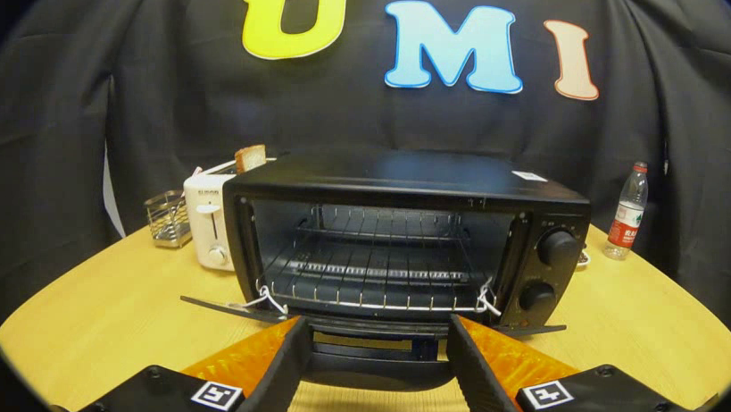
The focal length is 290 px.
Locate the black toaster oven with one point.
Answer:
(403, 235)

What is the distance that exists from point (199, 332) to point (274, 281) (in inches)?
4.47

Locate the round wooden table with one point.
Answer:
[100, 324]

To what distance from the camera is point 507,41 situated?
55.5 cm

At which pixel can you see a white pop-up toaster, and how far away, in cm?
(209,221), 32.0 cm

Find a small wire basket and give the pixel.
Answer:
(167, 218)

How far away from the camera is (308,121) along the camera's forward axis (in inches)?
25.25

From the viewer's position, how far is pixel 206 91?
0.61 meters

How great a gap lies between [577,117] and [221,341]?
93.6cm

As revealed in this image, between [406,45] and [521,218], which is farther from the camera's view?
[406,45]

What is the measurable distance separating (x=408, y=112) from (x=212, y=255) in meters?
0.53

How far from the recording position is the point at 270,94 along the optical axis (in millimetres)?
620

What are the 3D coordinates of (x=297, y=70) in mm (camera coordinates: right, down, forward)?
(-167, -369, 601)

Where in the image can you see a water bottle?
(628, 213)

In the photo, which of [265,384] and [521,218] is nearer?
[265,384]

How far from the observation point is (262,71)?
0.60 m

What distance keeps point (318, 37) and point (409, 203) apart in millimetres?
605

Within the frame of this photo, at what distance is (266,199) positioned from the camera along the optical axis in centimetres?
22.1

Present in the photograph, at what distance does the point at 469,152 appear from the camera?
0.65 m

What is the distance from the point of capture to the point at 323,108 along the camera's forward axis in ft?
2.07

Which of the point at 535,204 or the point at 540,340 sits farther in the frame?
the point at 540,340

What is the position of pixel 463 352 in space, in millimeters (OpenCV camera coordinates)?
(43, 76, 108)
